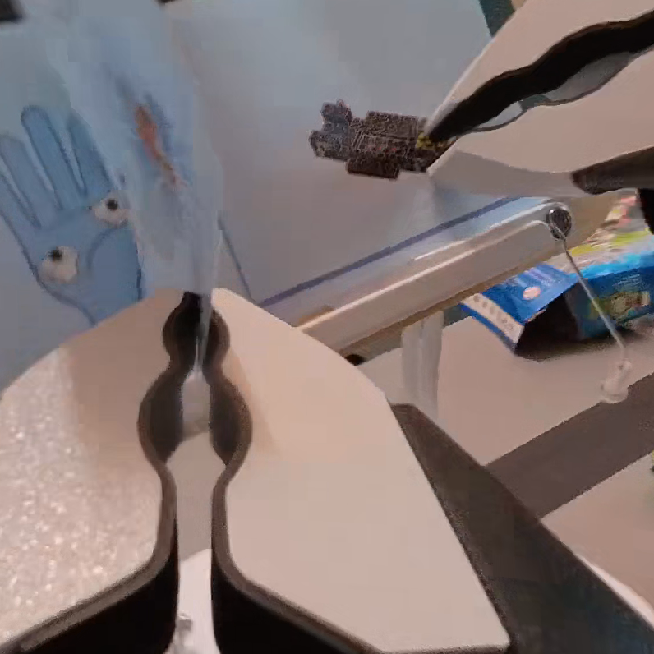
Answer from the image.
- Give me the range from the camera to the instruction booklet @ [320, 66]. Answer in cm. Format: JSON
- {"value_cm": 22.0}
- I'd like the distance from the camera to the blue box @ [636, 297]. Answer in cm. Format: JSON
- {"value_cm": 50.8}
- Checking: how far is the point at [126, 226] from my camera right now? Answer in cm. Format: JSON
- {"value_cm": 18.2}
- How far is it from the instruction booklet @ [320, 66] over to the point at [126, 226]? Answer in cm. Format: JSON
- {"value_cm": 8.6}
- Tell me how far into the scene the point at [437, 511] sits, measured from the camera. Answer in cm. Format: JSON
- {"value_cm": 8.2}
- Which object lies further away from the lens, the point at [621, 546] or the point at [509, 455]? Format: JSON
- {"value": "point at [509, 455]"}
- dist the point at [437, 511] to the blue box @ [636, 297]? Answer in cm. Format: JSON
- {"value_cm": 46.8}
- what is distance of the point at [270, 380] to the camera
Answer in cm. Format: JSON
- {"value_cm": 10.0}
